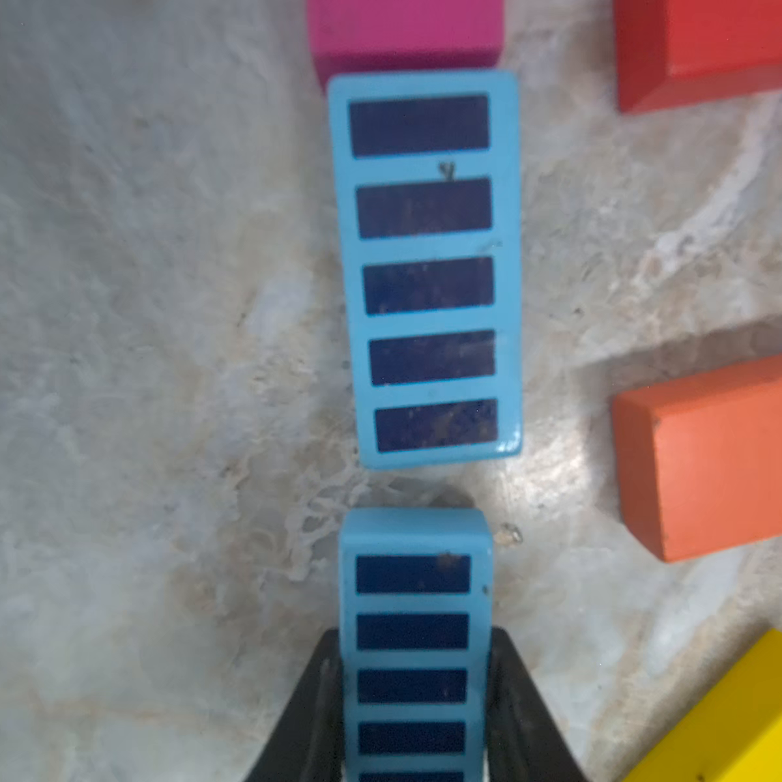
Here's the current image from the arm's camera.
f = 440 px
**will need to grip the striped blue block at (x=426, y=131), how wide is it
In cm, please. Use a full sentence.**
The breadth of the striped blue block at (x=426, y=131) is about 3cm.

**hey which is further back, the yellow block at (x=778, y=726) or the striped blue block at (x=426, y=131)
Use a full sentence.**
Given the yellow block at (x=778, y=726) and the striped blue block at (x=426, y=131), the farther one from the lens is the yellow block.

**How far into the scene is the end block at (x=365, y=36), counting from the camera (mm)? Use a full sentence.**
The camera is separated from the end block at (x=365, y=36) by 63mm.

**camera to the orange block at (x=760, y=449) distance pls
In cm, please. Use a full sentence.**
The distance between the lens and the orange block at (x=760, y=449) is 8cm.

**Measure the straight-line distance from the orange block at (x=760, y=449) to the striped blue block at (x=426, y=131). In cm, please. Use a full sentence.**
The Euclidean distance from the orange block at (x=760, y=449) to the striped blue block at (x=426, y=131) measures 8cm.

